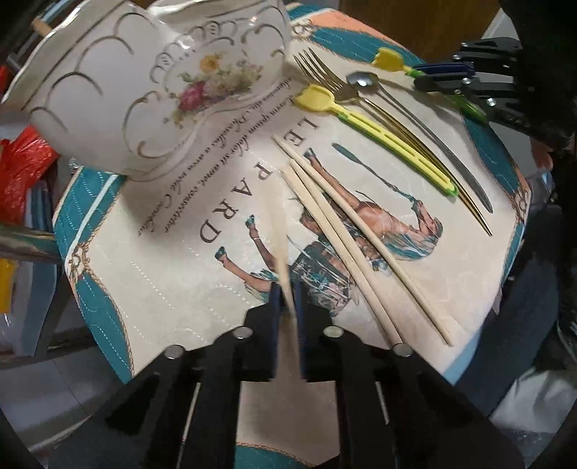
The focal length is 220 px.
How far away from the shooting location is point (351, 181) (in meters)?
0.136

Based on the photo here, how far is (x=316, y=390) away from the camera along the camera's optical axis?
11.7 cm

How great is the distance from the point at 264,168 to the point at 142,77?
9.5 centimetres

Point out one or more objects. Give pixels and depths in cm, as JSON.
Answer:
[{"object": "cloth", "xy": [151, 288], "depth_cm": 13.0}]

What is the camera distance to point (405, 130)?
13.6cm

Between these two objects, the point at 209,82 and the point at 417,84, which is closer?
the point at 209,82

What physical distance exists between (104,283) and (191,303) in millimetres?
85

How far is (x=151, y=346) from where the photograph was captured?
124 millimetres

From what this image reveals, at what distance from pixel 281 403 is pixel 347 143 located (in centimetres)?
18.3

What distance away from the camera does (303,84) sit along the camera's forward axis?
15.0 cm

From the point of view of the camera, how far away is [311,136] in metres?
0.142

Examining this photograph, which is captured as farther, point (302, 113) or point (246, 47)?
point (302, 113)

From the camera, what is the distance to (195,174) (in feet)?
0.460

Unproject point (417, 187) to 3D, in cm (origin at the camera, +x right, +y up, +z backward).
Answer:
(9.2, 3.5, -13.4)

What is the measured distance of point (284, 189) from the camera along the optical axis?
137 millimetres

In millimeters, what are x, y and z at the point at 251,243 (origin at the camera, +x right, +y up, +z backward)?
(-21, -4, -133)

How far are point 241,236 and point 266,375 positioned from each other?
85mm
